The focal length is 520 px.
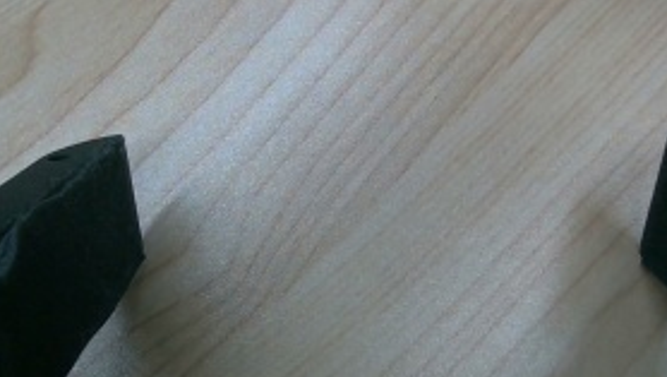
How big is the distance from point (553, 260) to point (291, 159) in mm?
53

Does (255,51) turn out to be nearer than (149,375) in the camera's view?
No

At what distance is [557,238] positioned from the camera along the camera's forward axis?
0.10 metres

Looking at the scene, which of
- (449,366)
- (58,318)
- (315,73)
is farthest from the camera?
(315,73)

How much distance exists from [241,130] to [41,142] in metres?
0.04

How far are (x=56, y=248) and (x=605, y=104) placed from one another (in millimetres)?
102

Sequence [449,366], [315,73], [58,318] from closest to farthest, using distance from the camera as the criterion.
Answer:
[58,318] → [449,366] → [315,73]

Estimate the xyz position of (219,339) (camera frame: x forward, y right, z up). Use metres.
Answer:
(0.091, -0.020, -0.026)

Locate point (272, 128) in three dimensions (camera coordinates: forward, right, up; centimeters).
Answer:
(10.5, -1.2, 1.2)

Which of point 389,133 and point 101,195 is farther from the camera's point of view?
point 389,133

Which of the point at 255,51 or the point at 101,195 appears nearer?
the point at 101,195

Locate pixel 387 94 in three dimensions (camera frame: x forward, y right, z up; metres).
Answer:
(0.107, 0.011, 0.019)

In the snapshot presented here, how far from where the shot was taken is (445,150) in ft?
0.34

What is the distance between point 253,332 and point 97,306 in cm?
2.7

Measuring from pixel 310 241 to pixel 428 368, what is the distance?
3.0 cm

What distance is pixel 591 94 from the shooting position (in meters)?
0.11

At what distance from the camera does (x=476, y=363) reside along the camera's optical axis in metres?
0.09

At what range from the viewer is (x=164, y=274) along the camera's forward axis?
0.10 m

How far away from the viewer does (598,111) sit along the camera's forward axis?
0.10m

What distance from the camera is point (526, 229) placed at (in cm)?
9.6

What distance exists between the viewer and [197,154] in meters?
0.10

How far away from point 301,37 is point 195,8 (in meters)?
0.03

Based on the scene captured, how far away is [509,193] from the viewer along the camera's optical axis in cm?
9.9
